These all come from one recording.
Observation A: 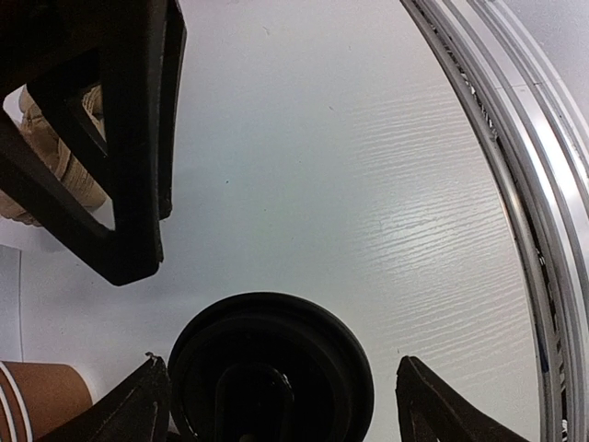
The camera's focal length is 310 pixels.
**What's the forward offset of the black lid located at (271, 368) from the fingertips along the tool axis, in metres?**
around 0.009 m

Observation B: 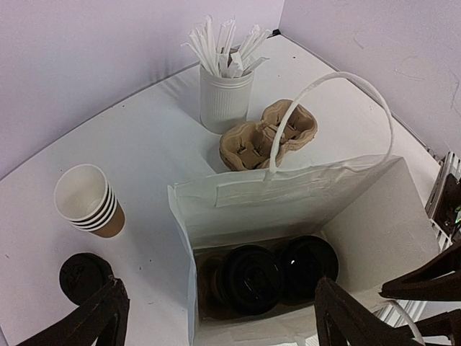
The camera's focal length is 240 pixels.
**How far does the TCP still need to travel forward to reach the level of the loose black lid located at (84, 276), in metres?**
around 0.151 m

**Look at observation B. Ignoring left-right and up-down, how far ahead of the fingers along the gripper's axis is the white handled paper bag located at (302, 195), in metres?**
around 0.139 m

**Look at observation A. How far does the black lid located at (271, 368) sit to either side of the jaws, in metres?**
left 0.005 m

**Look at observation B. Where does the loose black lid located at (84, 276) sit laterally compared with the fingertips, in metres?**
left 0.218 m

